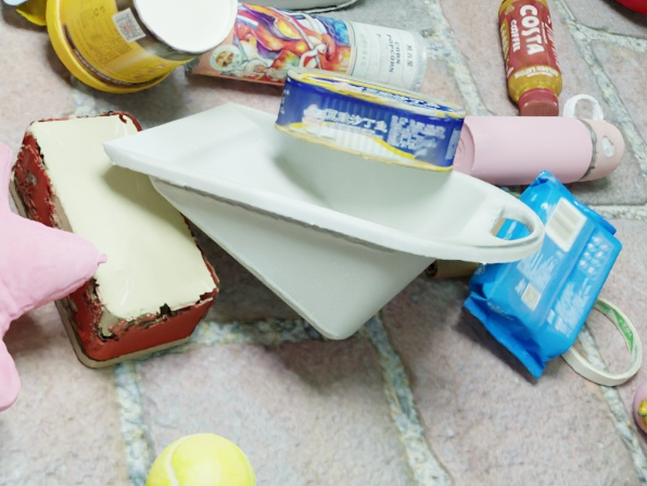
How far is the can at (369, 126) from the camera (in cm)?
79.4
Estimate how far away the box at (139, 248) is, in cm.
67.6
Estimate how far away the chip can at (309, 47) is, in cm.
89.6
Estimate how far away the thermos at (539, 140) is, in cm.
95.2
